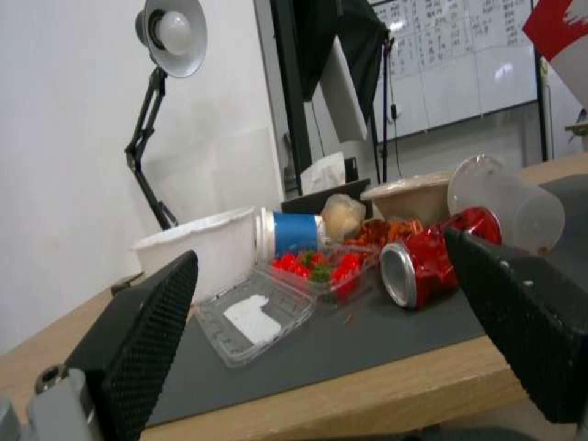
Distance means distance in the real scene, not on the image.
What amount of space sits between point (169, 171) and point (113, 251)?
240mm

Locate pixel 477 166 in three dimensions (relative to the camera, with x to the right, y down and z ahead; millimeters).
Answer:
(251, -63, 413)

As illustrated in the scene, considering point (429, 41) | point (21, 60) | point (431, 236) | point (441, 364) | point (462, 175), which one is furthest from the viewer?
point (429, 41)

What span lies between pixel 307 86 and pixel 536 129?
296.2 centimetres

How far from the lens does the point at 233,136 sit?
769 millimetres

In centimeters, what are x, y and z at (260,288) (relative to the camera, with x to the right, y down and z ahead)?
(-5.0, 6.4, 41.7)

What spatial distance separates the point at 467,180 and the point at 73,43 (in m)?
0.96

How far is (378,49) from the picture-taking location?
1422 mm

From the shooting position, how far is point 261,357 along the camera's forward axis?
0.920ft

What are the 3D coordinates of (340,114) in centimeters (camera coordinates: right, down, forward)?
(22.0, -41.8, 148.4)

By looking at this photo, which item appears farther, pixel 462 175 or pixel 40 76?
pixel 40 76

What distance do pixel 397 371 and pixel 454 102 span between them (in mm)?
2826

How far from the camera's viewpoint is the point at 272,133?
31.96 inches

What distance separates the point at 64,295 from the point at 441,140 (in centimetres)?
309.2

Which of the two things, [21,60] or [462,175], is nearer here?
[462,175]

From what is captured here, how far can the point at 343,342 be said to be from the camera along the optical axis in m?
0.27

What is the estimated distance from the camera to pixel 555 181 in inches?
23.16

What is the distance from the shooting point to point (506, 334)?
8.6 centimetres

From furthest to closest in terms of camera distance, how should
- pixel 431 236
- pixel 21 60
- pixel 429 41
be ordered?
pixel 429 41 → pixel 21 60 → pixel 431 236

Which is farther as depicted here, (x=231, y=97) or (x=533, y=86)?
(x=533, y=86)

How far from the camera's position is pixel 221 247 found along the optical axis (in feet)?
1.53

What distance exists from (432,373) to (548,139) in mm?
3389

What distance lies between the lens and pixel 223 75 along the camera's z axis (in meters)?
0.80
